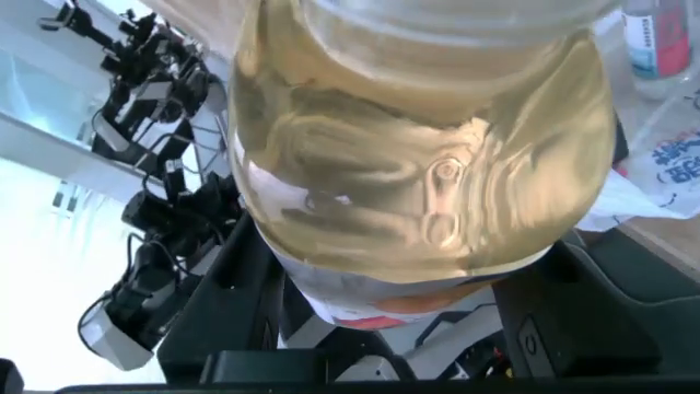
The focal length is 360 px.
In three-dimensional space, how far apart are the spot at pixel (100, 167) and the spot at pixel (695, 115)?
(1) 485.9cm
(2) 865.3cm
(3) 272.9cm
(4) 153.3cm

3

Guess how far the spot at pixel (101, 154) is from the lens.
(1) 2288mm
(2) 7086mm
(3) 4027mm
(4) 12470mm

1

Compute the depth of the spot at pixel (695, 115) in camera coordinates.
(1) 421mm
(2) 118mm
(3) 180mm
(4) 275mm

1

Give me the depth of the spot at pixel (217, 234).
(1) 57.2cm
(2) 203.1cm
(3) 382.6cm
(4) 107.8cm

1

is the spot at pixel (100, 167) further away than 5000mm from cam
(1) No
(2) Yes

1

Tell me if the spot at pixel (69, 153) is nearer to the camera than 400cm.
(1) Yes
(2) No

1

